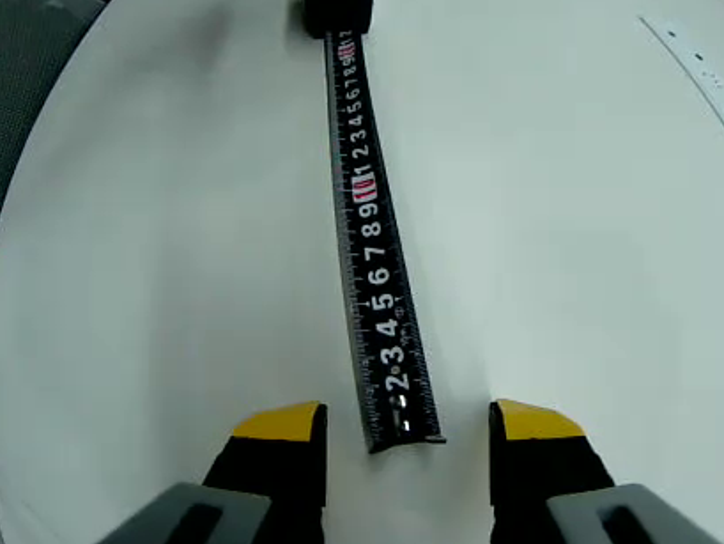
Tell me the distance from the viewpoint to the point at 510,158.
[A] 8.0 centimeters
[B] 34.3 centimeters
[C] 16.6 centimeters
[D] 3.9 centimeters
[C] 16.6 centimeters
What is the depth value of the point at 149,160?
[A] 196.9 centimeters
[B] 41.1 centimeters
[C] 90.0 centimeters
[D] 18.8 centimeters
[D] 18.8 centimeters
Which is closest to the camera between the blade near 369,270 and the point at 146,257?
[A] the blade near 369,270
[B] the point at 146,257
[A] the blade near 369,270
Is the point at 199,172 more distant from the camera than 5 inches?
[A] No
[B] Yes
[B] Yes
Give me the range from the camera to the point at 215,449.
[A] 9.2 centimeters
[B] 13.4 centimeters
[B] 13.4 centimeters
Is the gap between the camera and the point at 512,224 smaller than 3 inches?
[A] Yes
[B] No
[B] No
